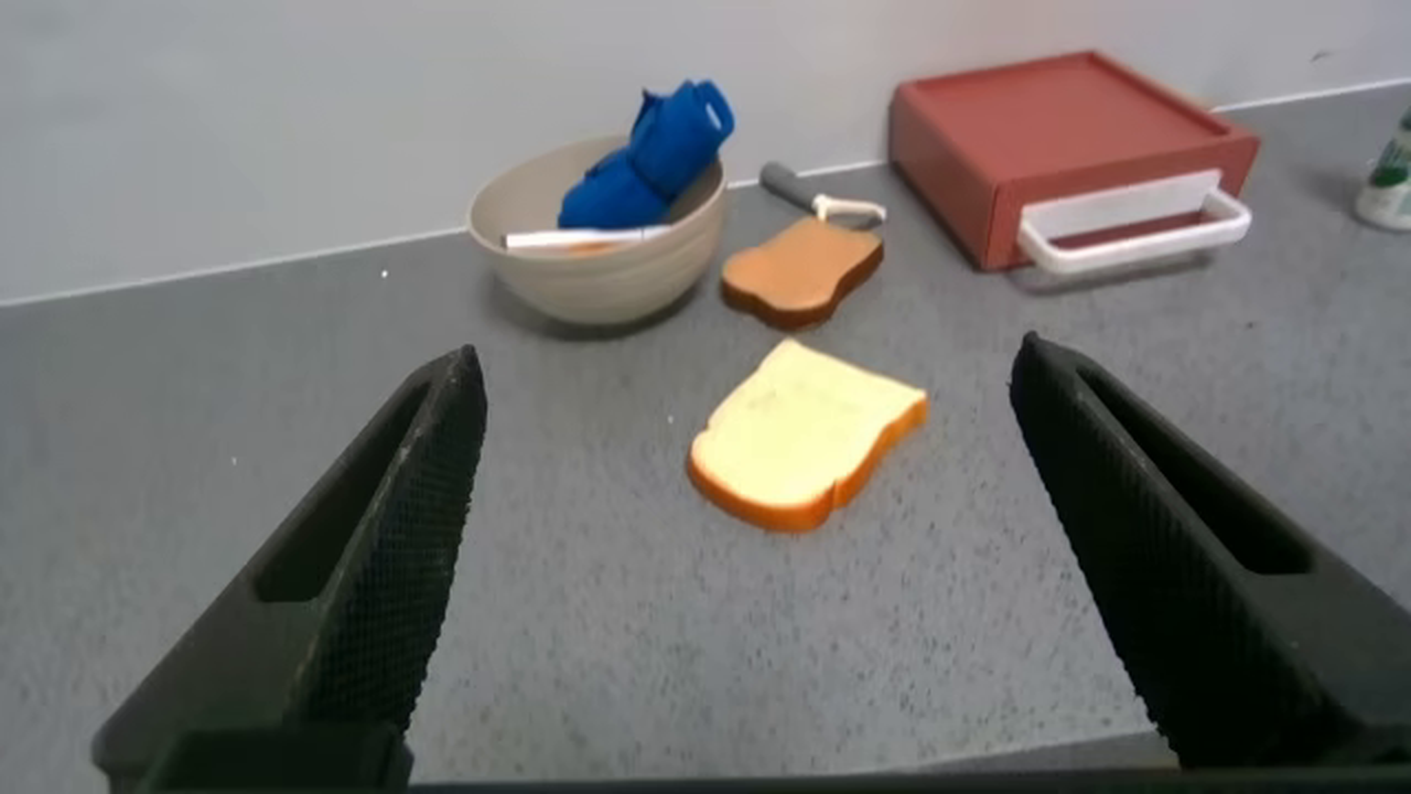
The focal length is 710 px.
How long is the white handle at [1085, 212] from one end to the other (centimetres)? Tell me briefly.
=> Around 15.7 cm long.
